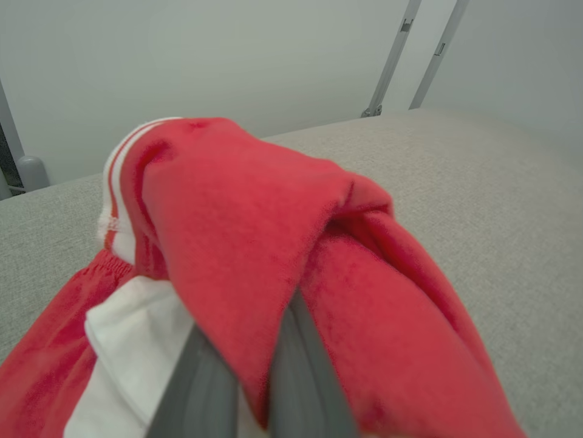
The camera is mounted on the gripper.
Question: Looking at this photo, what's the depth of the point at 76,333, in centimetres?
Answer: 12.5 centimetres

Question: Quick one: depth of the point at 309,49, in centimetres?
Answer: 73.4 centimetres

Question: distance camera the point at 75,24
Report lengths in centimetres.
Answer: 38.9 centimetres

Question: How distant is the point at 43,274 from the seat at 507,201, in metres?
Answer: 0.452 metres

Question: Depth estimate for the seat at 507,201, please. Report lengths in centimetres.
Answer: 36.0 centimetres

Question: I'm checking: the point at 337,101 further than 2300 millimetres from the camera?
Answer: no

